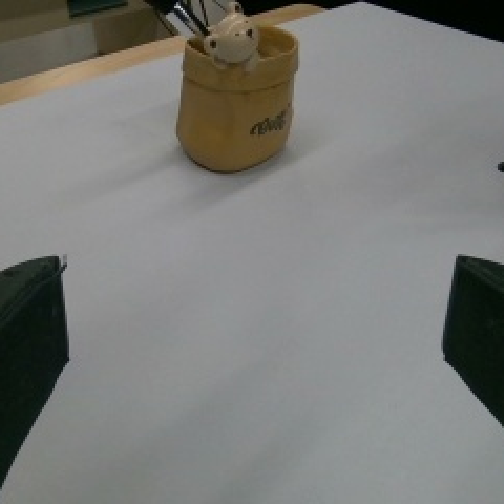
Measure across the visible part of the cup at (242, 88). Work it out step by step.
Physical span ≈ 7.6 cm
Edge pixels: (180, 82), (293, 93)
Apparent span = √((293 - 180)² + (93 - 82)²) = 114 px
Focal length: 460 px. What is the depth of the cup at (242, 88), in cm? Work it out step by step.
Depth = focal length · physical span / apparent span = 460 · 7.6 / 114 = 30.7 cm
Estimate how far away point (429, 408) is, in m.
0.195
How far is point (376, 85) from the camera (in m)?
0.437
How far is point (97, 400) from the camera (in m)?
0.198
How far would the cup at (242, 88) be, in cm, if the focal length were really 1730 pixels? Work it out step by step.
Depth = focal length · physical span / apparent span = 1730 · 7.6 / 114 = 115.3 cm
